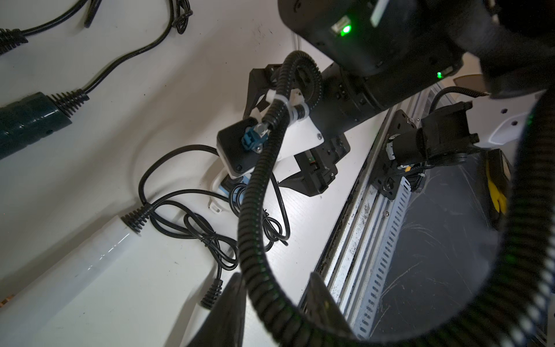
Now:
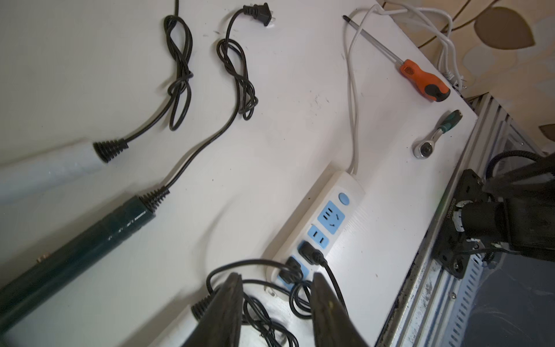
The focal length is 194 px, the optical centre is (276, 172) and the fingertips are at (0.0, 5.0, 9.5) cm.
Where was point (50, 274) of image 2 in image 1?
out of view
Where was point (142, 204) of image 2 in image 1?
[52, 103]
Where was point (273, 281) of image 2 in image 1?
[215, 190]
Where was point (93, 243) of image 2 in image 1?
out of view
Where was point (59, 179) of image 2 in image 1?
out of view
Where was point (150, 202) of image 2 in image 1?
[63, 104]
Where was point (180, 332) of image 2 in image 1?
[107, 237]
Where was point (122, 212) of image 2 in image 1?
[21, 107]
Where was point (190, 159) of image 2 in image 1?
[113, 65]
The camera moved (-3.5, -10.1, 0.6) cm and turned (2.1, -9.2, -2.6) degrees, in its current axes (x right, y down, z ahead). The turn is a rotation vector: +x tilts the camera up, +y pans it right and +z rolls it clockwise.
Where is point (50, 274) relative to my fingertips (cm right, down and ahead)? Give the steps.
In image 1: out of view, so can't triangulate
Estimated depth: about 18.6 cm
Right of the camera: about -21.8 cm
Down from the camera: about 9.2 cm
From the fingertips = (right, down, depth) - fingertips = (-21.8, 9.2, 18.6) - (0.0, 5.0, 9.5) = (-21.8, 4.2, 9.1) cm
Between the fingers? no
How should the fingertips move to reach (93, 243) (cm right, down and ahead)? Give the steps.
In image 1: out of view, so can't triangulate
Estimated depth: about 20.0 cm
Right of the camera: about -18.9 cm
Down from the camera: about 6.9 cm
From the fingertips = (right, down, depth) - fingertips = (-18.9, 6.9, 20.0) - (0.0, 5.0, 9.5) = (-18.9, 1.9, 10.5) cm
Between the fingers? no
